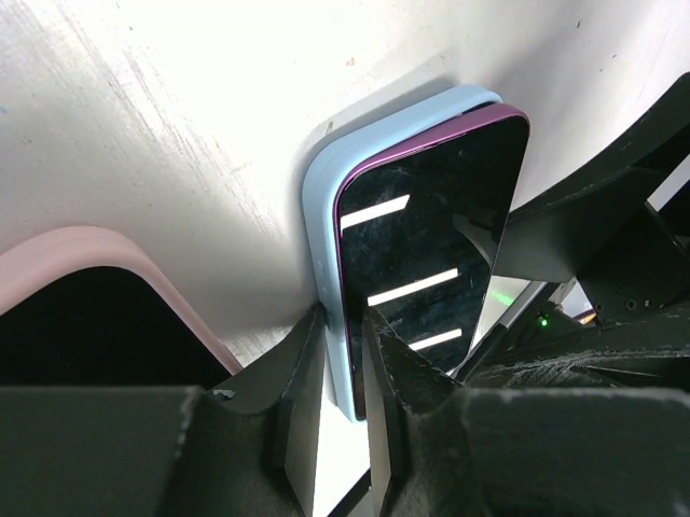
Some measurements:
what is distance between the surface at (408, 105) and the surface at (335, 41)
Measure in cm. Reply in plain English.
The surface at (335, 41) lies at a distance from the surface at (408, 105) of about 3.7 centimetres.
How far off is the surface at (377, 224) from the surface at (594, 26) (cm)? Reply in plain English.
The surface at (594, 26) and the surface at (377, 224) sit about 16.3 centimetres from each other.
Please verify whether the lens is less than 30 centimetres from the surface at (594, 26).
Yes
